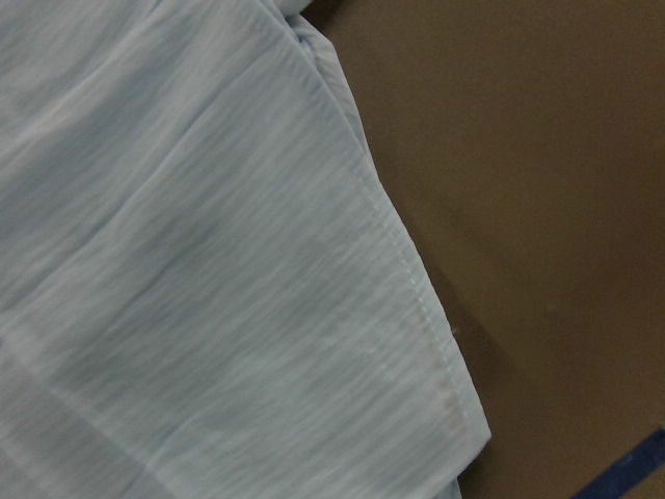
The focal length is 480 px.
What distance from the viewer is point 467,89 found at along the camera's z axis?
17.6 cm

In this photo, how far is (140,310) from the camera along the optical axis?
7.01 inches

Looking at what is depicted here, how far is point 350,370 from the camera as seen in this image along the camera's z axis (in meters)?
0.17

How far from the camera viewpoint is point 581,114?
17.1 centimetres

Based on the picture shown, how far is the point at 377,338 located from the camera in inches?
6.69

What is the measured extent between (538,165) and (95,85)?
0.17 meters

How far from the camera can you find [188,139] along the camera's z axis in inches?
7.15

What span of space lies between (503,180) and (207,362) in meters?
0.12

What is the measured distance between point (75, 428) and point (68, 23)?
16.0 centimetres

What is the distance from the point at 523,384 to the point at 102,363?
151mm

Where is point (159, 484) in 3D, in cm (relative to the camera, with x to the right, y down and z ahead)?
(-6.3, 8.5, 17.2)

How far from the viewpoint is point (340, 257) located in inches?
6.85

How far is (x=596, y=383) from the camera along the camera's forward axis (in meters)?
0.16

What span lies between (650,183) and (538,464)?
10.4 centimetres

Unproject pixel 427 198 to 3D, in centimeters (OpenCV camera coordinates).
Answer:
(3.4, -1.8, 17.5)

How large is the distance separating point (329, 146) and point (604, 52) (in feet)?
0.34

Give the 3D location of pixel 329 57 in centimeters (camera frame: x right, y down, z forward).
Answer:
(-0.1, -7.2, 18.1)

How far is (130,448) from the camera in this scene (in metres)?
0.17
